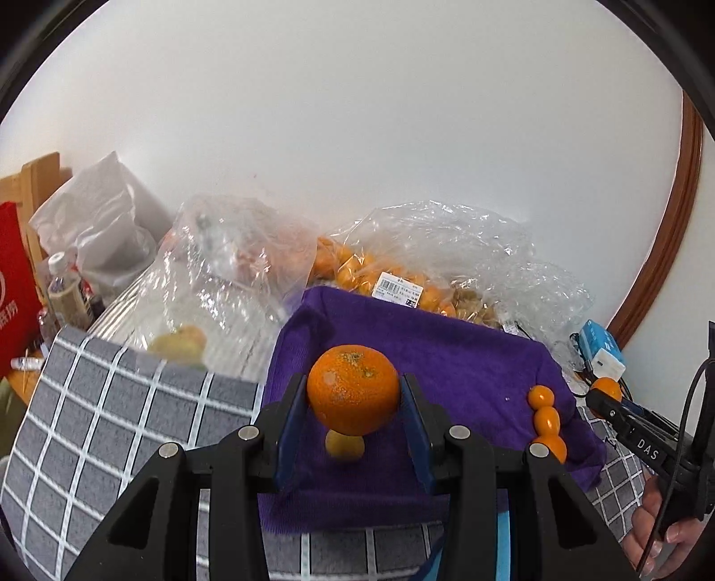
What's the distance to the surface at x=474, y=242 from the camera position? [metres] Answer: Looks like 0.376 m.
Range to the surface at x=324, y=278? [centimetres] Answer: 35.9 cm, roughly.
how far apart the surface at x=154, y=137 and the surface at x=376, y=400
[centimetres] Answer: It comes to 54.1 cm.
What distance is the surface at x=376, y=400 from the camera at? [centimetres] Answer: It's about 10.3 cm away.
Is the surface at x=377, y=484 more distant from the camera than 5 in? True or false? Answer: true
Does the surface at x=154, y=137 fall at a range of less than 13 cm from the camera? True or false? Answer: false
